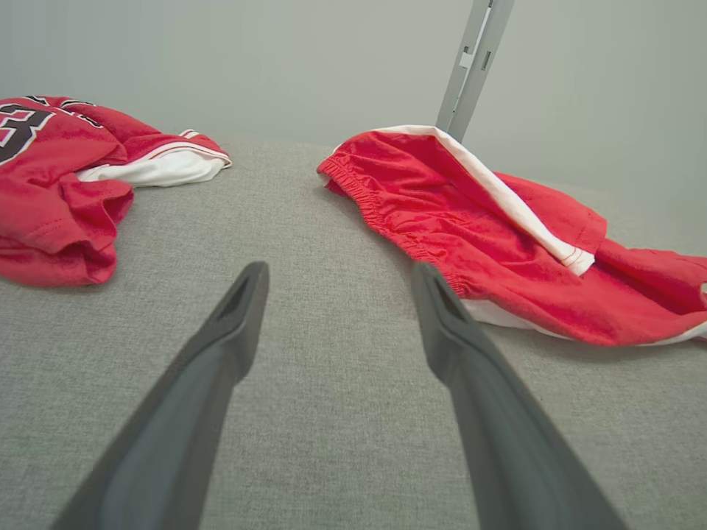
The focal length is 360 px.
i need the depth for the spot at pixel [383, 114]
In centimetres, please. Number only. 77.5
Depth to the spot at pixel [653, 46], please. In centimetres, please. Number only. 74.0
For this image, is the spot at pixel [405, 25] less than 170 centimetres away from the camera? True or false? true
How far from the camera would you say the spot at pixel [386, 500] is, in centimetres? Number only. 17.6
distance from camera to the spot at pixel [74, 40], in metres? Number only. 0.615
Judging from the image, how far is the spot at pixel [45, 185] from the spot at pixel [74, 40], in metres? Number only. 0.607
